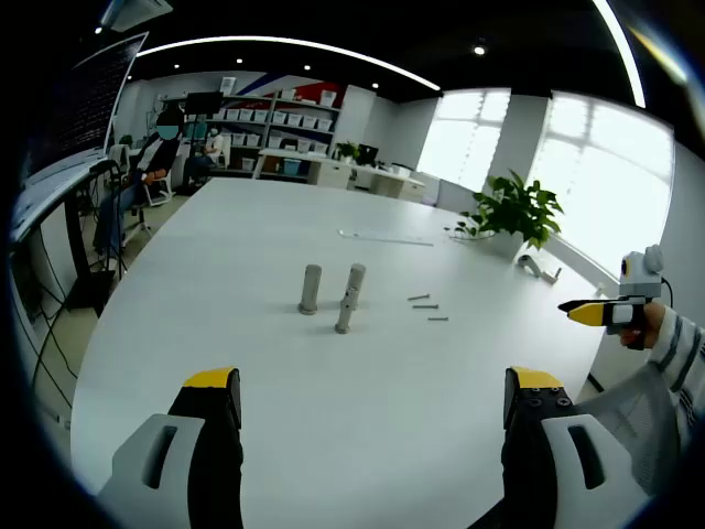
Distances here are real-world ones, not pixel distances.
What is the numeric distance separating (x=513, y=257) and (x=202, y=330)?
105.4 cm

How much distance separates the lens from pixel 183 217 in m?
0.427

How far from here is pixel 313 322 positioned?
0.941 ft

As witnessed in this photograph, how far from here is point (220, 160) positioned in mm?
3396

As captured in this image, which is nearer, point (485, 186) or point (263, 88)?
point (485, 186)

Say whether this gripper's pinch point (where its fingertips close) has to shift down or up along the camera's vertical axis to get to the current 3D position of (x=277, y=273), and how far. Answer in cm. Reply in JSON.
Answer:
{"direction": "up", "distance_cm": 5.2}

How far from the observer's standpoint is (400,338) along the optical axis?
0.993 ft

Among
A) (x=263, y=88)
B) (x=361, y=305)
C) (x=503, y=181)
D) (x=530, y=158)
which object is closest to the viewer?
(x=361, y=305)

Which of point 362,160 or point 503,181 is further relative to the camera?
point 362,160

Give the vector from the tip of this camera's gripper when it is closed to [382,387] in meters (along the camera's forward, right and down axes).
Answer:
(0.111, 0.012, 0.066)

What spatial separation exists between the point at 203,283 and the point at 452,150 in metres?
4.166

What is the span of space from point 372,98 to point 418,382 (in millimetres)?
6160

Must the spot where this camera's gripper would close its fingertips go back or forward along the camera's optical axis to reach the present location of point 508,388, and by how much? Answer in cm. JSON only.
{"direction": "back", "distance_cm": 2.3}

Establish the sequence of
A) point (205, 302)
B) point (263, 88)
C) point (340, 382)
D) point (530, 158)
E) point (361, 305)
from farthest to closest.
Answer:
point (263, 88) → point (530, 158) → point (361, 305) → point (205, 302) → point (340, 382)

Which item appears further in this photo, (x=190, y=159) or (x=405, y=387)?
(x=190, y=159)

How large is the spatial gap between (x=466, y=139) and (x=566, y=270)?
113.72 inches

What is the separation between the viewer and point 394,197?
3.395 metres

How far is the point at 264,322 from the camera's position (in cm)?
26.1

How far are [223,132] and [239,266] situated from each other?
5348 millimetres

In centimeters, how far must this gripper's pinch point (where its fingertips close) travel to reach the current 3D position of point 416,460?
12.8

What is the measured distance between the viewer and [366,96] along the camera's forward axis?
4.545 metres

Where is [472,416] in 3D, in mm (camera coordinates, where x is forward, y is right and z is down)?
(209, 117, 166)

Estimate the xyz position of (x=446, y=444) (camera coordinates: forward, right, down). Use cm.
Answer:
(17.5, 7.7, 17.3)

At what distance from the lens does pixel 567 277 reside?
1.046m

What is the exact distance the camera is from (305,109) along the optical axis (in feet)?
13.675

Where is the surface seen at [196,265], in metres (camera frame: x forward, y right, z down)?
(0.307, -0.280, -0.008)

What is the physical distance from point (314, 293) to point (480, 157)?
3.609m
